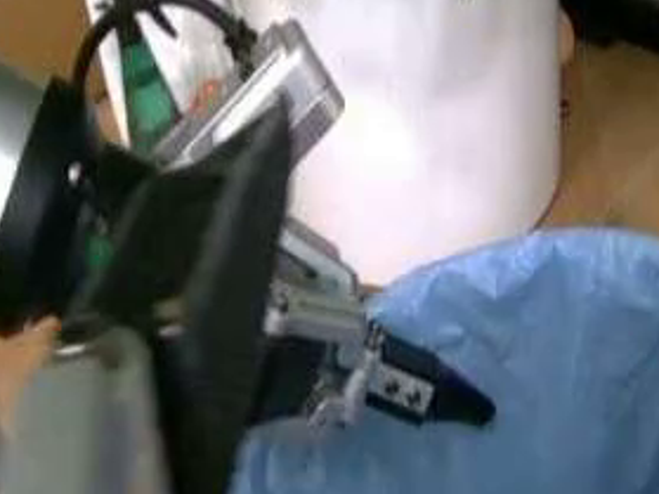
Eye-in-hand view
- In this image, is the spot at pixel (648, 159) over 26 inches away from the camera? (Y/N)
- Y
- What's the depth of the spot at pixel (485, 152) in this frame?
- 28.9 inches
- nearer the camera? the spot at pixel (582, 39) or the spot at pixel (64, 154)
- the spot at pixel (64, 154)
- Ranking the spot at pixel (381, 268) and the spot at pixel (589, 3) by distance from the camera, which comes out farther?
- the spot at pixel (589, 3)
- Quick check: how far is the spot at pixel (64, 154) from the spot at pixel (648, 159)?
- 29.1 inches
